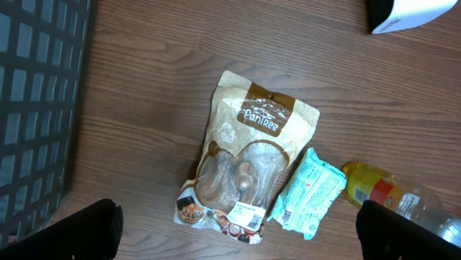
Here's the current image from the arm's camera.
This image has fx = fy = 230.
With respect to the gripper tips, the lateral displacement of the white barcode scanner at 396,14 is 0.209 m to the right.
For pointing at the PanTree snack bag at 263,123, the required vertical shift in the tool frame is down.
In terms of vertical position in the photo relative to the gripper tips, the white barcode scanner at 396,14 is further up.
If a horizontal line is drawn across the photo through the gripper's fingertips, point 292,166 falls above it.
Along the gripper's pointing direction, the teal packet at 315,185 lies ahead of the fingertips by 0.197 m.
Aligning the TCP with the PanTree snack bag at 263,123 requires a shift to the right.
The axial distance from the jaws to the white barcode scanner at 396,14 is 0.258 m.
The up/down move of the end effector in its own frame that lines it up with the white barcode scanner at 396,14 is 0.075 m up.
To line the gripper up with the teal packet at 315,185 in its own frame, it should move 0.121 m to the right and 0.146 m down.
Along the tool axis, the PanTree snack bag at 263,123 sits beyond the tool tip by 0.232 m.
